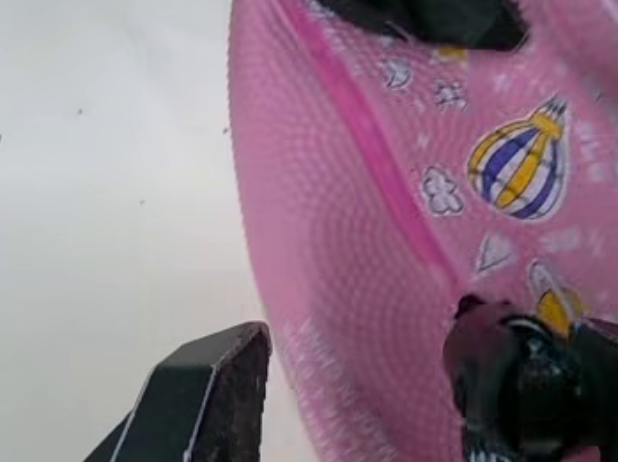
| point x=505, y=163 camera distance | 12.2 centimeters. |
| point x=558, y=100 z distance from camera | 11.5 centimeters. |
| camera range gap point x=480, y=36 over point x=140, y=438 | 5.4 centimeters. |
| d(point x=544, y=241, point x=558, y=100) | 2.4 centimeters. |
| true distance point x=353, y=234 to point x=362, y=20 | 3.9 centimeters. |
